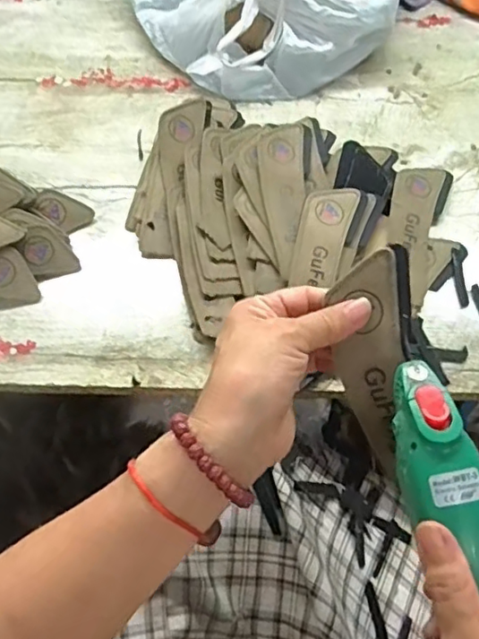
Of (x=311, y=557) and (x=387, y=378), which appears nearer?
(x=387, y=378)

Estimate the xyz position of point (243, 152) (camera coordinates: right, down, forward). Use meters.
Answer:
(0.004, -0.155, 0.538)

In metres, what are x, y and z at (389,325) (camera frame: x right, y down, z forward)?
(0.085, 0.004, 0.326)

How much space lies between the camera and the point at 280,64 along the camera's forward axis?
62.2cm

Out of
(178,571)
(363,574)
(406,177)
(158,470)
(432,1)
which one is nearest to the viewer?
(158,470)

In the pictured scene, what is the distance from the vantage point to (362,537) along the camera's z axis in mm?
469

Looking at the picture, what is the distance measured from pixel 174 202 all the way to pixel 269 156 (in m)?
0.10

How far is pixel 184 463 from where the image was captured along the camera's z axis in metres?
0.29

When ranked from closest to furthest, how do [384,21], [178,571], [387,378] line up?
[387,378] < [178,571] < [384,21]

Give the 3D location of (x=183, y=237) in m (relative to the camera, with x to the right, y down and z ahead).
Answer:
(-0.050, -0.073, 0.518)

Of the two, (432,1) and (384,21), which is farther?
(432,1)

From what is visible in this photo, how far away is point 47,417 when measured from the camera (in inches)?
36.73

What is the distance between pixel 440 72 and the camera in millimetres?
662

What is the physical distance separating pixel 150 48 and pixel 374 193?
0.35 metres

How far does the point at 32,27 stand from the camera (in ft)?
2.38

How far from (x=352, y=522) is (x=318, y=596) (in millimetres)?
89

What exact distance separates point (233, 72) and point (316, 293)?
37.8 centimetres

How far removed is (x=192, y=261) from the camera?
0.51 m

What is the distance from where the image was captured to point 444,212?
0.55 m

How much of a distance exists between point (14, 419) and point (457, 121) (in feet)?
2.48

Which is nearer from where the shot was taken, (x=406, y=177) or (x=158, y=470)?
(x=158, y=470)

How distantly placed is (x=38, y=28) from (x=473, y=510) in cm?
72.9

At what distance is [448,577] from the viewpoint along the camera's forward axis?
0.863 feet
